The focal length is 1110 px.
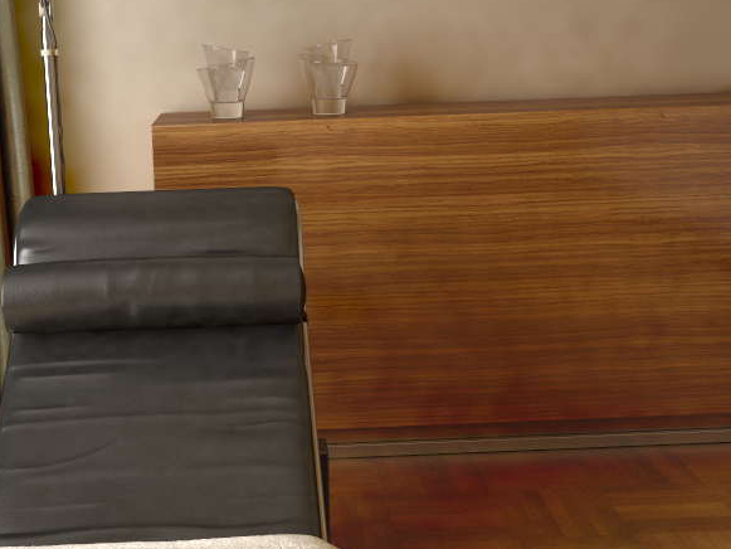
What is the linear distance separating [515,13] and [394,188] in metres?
0.74

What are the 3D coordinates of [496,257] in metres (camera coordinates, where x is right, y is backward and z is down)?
(0.33, -2.88, -0.04)

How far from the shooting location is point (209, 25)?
3.10m

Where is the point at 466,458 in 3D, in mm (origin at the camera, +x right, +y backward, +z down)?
(260, -2968, 481)

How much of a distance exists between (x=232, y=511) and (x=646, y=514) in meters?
1.19

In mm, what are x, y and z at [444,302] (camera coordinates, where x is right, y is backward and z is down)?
(201, -2896, 72)

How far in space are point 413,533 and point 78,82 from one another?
1.55 metres

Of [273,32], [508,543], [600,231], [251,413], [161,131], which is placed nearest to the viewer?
[251,413]

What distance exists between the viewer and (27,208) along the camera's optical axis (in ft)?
7.26

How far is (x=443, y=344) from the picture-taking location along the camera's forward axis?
2922 millimetres

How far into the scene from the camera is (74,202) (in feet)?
7.32

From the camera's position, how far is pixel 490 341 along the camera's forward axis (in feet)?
9.63

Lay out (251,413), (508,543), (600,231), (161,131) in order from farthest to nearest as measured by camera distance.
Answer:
(600,231) > (161,131) > (508,543) > (251,413)

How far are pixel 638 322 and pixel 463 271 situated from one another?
1.58ft

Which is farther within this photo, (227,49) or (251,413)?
(227,49)

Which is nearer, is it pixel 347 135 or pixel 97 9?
pixel 347 135

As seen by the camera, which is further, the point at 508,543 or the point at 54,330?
the point at 508,543

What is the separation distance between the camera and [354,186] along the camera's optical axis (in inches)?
110

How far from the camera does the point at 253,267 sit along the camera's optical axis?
6.77 ft

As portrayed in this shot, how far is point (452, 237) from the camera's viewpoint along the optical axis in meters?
2.86

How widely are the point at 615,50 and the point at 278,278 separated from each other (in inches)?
63.6

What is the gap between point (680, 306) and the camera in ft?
9.75

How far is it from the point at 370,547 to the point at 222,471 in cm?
69
